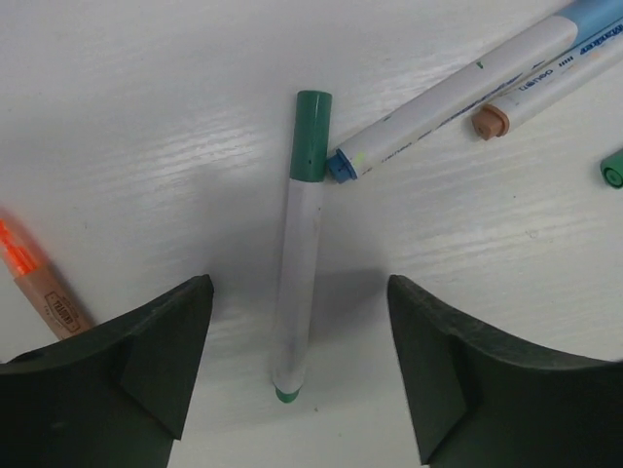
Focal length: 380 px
What is the distance between the camera and the green cap at [310, 143]?
(A) 0.078 m
(B) 0.131 m
B
Any idea how wide the green cap at [310, 143] is? (Unit: m)
0.011 m.
What is the length of the green cap at [310, 143] at its widest or tallest, whichever is longer?
(A) 0.030 m
(B) 0.015 m
A
